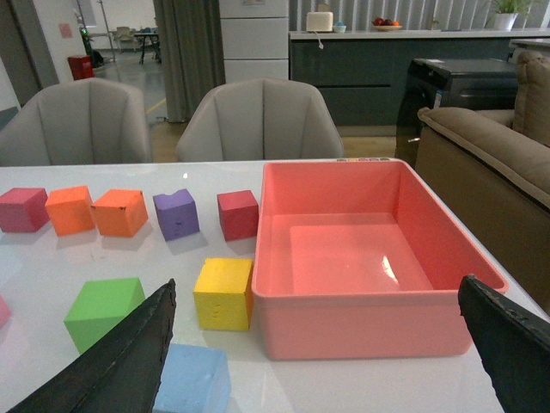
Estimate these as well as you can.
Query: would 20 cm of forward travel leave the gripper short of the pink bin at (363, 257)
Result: Yes
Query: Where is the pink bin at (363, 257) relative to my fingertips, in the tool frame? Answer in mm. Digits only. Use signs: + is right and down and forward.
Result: [127, 258, 346]
